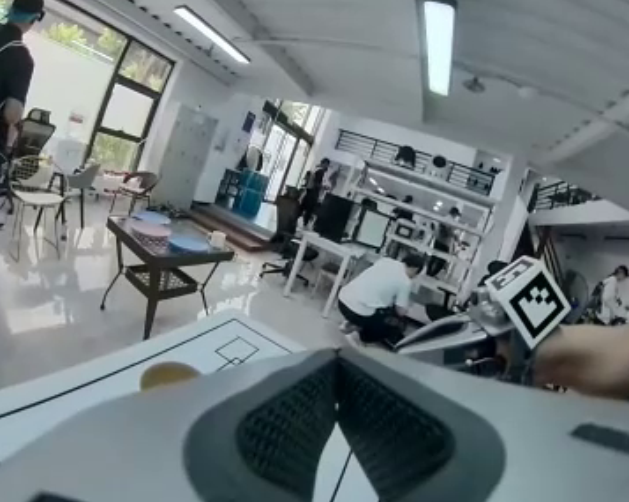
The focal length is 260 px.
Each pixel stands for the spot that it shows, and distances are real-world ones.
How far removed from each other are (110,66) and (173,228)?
341.0cm

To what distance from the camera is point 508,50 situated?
1.508 metres

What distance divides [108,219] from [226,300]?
1285 millimetres

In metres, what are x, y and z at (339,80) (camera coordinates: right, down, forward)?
(0.338, -2.495, 3.402)

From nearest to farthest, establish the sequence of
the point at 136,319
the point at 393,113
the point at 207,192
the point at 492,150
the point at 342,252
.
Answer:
the point at 136,319, the point at 342,252, the point at 492,150, the point at 393,113, the point at 207,192

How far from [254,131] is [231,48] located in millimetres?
2191

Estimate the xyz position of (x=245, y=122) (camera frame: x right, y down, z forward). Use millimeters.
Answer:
(-1426, -2578, 4943)

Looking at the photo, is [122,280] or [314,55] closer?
[122,280]

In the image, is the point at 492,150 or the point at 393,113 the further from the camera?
the point at 393,113

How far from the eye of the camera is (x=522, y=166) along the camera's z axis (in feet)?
9.410

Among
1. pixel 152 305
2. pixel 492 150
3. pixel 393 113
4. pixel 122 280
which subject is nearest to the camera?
pixel 152 305

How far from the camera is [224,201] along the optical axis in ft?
17.323

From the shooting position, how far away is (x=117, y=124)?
3.422 meters

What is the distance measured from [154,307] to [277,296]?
1555 mm

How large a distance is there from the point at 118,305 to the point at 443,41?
9.767 feet

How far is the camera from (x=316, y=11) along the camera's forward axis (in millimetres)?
1974

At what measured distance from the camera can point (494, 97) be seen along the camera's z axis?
2272 millimetres

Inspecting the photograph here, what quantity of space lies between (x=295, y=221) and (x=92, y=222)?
8.096 ft

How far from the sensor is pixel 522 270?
24.3cm

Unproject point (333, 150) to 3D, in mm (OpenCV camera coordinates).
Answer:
(344, -1835, 4622)

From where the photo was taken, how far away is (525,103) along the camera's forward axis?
6.794 ft

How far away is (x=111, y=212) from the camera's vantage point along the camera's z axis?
3171 millimetres

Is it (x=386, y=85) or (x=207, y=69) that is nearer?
(x=386, y=85)
